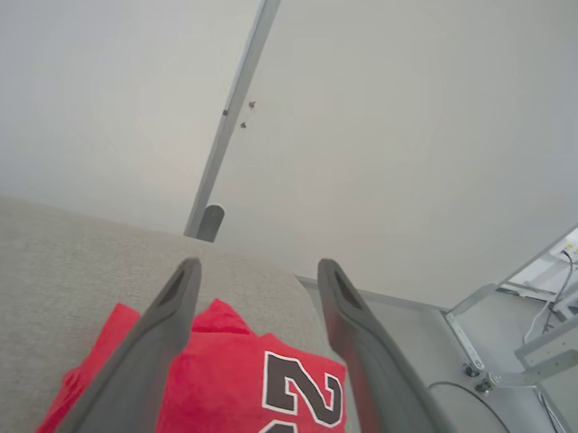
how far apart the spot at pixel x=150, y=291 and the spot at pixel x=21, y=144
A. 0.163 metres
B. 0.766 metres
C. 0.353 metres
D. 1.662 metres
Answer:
C. 0.353 metres
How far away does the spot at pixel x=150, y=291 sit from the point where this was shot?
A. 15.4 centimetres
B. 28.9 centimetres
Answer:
B. 28.9 centimetres
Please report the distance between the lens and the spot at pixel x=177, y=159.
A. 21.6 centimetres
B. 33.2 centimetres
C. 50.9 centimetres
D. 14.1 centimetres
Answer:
C. 50.9 centimetres
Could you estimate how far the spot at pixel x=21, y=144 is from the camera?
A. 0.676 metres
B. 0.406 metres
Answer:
B. 0.406 metres
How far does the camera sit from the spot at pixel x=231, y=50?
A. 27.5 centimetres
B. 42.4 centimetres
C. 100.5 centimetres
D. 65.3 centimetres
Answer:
B. 42.4 centimetres
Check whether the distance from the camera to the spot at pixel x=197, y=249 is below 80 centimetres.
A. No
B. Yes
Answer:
B. Yes
